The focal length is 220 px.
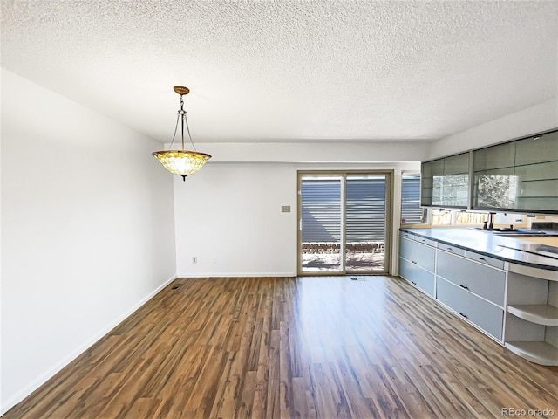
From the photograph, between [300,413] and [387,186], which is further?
[387,186]

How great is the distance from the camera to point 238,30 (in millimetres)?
1214

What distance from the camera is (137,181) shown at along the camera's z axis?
3.08m

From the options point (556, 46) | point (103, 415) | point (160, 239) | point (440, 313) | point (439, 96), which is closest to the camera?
point (556, 46)

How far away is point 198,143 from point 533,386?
4.77 meters

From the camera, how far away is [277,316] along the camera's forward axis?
2.87m

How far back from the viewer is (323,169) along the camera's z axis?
13.8 ft

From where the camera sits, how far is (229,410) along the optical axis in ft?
5.23

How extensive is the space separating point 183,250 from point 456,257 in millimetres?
4401

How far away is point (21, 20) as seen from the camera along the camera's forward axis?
1.16 m

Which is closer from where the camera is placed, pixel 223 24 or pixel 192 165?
pixel 223 24

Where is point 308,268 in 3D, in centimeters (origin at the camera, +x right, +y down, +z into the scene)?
(60, 120, 445)

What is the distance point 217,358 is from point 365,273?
3204 mm

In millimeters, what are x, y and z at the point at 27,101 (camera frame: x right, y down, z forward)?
(-2011, -861, 1744)

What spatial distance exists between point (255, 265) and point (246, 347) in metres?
2.06

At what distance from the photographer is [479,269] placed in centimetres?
246

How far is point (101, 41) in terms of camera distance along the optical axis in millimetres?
1298

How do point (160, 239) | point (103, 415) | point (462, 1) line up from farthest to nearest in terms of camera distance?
point (160, 239), point (103, 415), point (462, 1)

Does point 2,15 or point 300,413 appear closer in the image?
point 2,15

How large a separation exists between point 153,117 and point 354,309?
3.56 metres

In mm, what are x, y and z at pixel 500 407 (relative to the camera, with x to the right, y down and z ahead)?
(1633, 1459, 1611)

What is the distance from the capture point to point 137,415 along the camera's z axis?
1569 mm

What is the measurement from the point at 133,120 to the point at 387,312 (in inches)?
161
